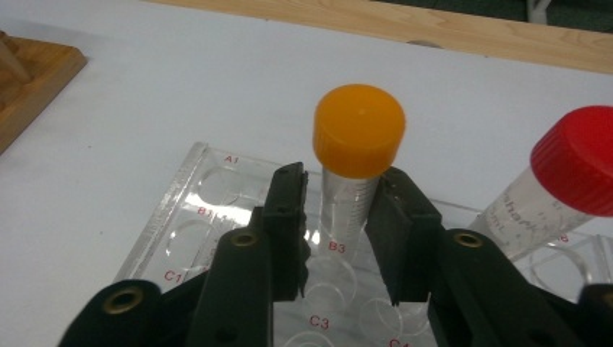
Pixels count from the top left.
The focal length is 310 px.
* **the spot at pixel column 242, row 93 depth value:** 24.5 cm
* **depth to the spot at pixel column 441, row 149:** 21.4 cm
* **the spot at pixel column 174, row 232 depth:** 10.9 cm
* **distance from camera to the spot at pixel column 443, row 279:** 6.8 cm
* **depth to the spot at pixel column 438, row 75:** 25.3 cm
* **measured depth of the spot at pixel column 441, row 161:** 20.9 cm
